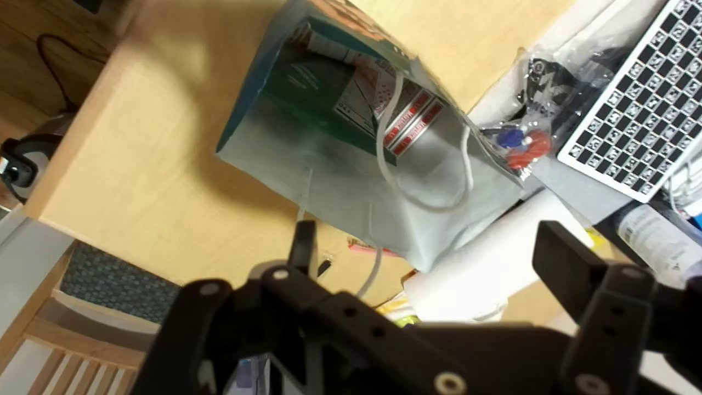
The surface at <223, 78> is 0.0 inches above the tabletop.
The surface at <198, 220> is 0.0 inches above the tabletop.
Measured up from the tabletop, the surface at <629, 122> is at 2.2 inches.
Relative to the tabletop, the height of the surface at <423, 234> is 9.5 inches.
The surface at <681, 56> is 1.8 inches above the tabletop.
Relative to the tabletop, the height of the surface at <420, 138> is 3.1 inches.
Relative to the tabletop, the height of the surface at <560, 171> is 1.5 inches.
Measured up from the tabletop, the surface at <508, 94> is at 1.1 inches.
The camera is 20.5 inches above the tabletop.
